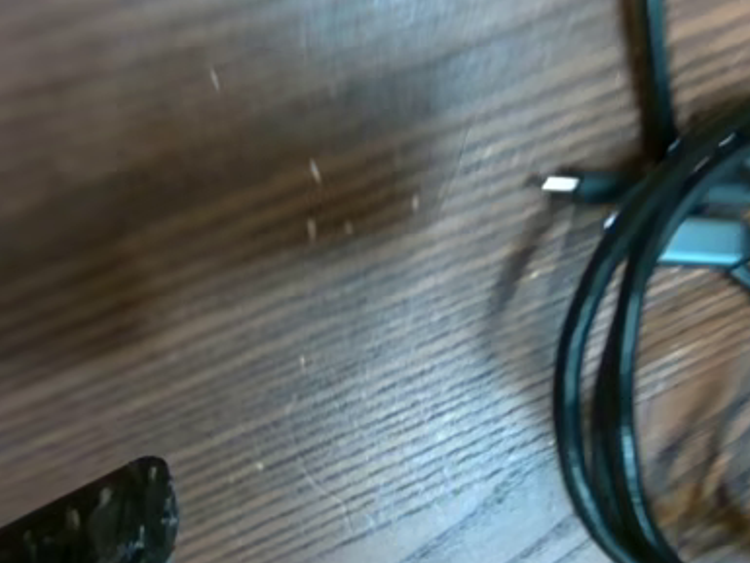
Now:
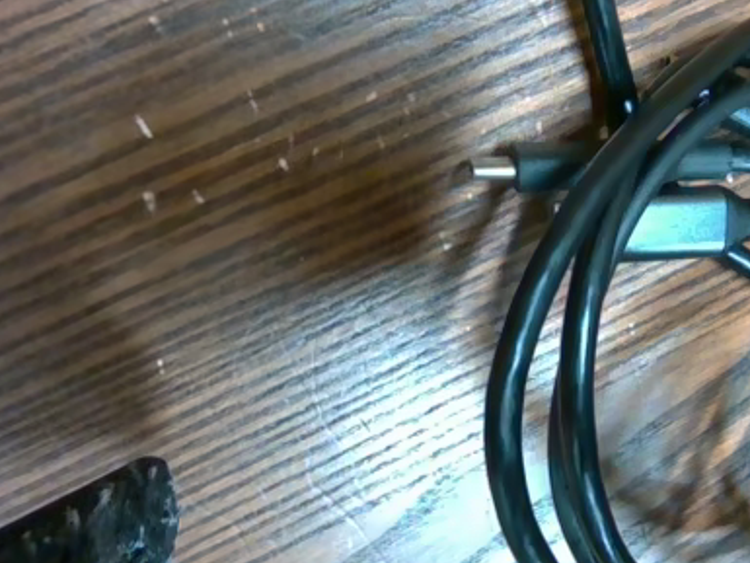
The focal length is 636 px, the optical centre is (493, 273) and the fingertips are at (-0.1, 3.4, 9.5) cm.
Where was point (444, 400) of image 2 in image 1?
[520, 404]
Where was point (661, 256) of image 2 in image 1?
[687, 263]
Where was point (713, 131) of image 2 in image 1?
[734, 170]
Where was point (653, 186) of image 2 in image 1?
[688, 206]
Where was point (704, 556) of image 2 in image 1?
[706, 549]
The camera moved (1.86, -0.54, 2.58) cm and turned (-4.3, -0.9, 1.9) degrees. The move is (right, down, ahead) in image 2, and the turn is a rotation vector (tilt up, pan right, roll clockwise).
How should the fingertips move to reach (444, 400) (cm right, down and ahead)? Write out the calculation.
Match in image 1: (520, 404)
Lens distortion: small
Without the rotation = (520, 404) rotated by (4.3, 0.9, -1.9) degrees = (533, 354)
Shift in x = 533 - 444 = 89 px
Pixels from centre = 533 - 493 = 40 px
Depth = (focal length * move right - pixels from centre * move ahead) / shift = (636 * 1.86 - 40 * 2.58) / 89 = (1182.96 - 103.2) / 89 = 1079.76 / 89 = 12.1 cm
Right of the camera = (x - centre x) * depth / focal length = (444 - 493) * 12.1 / 636 = -0.9 cm
Down from the camera = (y - centre y) * depth / focal length = (400 - 273) * 12.1 / 636 = 2.4 cm
Offset = (right, down, depth) - fingertips = (-0.9, 2.4, 12.1) - (-0.1, 3.4, 9.5) = (-0.8, -1.0, 2.6) cm
Between the fingers? no
